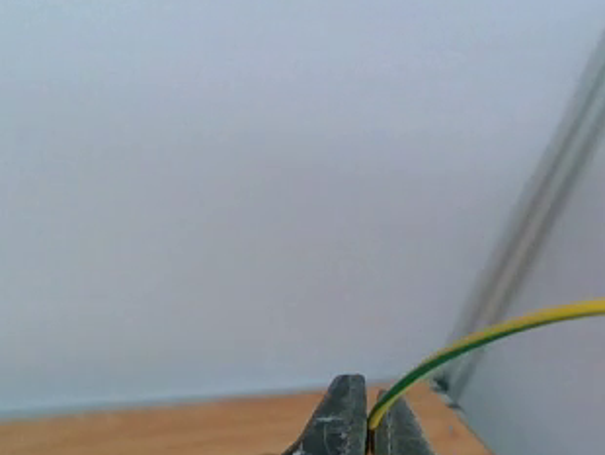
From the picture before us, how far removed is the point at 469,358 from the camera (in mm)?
895

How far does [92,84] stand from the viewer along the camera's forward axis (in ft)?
1.745

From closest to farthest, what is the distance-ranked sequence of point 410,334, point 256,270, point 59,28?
1. point 59,28
2. point 256,270
3. point 410,334

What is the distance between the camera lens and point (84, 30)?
1.680 ft

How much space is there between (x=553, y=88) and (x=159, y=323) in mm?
446

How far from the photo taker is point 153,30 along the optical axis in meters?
0.533

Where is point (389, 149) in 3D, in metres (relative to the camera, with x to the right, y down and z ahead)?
(0.079, -0.069, 0.692)

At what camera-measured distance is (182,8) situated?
1.760 ft

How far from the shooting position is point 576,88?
2.560 feet

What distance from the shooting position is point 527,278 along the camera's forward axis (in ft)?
2.753

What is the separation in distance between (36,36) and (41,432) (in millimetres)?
297

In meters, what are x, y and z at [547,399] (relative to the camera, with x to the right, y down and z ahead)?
(0.268, 0.187, 0.801)

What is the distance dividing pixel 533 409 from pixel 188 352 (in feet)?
1.277

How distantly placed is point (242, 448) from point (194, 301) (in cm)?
13.4

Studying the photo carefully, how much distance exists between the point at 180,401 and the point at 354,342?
204mm

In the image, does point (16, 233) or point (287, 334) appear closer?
point (16, 233)

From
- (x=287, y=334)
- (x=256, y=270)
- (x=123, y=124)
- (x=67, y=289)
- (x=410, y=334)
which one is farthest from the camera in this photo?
(x=410, y=334)

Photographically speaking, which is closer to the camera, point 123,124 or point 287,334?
point 123,124

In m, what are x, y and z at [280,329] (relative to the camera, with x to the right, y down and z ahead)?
(-0.021, 0.099, 0.737)

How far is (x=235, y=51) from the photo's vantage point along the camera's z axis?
1.872 feet

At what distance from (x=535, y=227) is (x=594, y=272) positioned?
0.277 ft

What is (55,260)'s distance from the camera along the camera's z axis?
1.910ft

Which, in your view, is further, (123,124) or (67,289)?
(67,289)
